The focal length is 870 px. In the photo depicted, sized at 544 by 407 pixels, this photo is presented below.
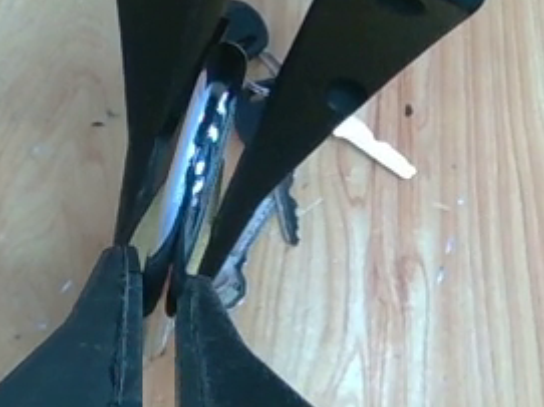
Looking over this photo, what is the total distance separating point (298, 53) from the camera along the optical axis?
0.515 ft

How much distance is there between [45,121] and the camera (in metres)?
0.274

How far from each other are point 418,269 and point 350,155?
0.140 ft

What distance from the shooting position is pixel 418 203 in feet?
0.939

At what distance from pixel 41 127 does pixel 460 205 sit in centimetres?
13.8

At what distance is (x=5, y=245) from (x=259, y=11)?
4.71 inches

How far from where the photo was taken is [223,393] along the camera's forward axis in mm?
91

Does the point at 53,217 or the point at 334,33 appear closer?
the point at 334,33

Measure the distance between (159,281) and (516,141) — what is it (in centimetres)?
20.2

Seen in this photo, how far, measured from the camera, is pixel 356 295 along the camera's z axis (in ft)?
0.887

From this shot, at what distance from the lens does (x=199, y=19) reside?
158 millimetres

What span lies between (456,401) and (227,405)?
19.0cm

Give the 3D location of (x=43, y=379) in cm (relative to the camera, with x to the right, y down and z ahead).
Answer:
(-2.5, 1.9, 9.3)

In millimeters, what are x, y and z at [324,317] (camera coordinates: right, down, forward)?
(15, 34, 266)

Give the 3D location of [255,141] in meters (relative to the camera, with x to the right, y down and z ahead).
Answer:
(-0.004, -0.013, 0.176)

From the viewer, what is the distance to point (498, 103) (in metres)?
0.306

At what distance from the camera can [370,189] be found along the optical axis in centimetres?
28.5

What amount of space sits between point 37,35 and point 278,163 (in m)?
0.142

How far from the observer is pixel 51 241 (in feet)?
0.852
